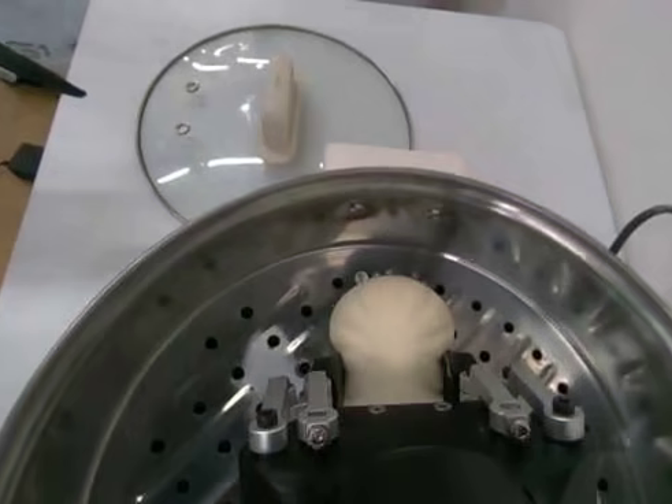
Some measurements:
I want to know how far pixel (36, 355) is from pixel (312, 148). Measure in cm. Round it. Around 31 centimetres.
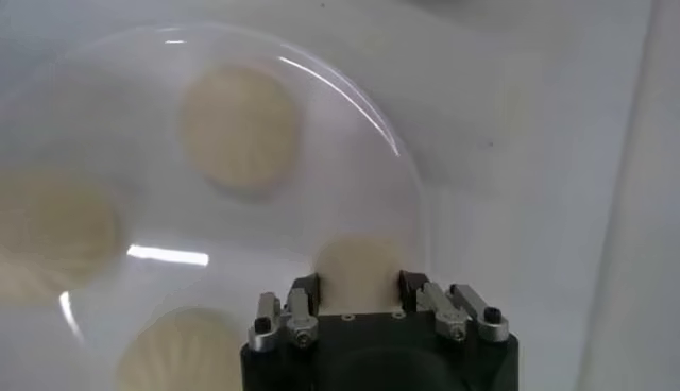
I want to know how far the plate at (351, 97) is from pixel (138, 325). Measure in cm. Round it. Around 23 centimetres.
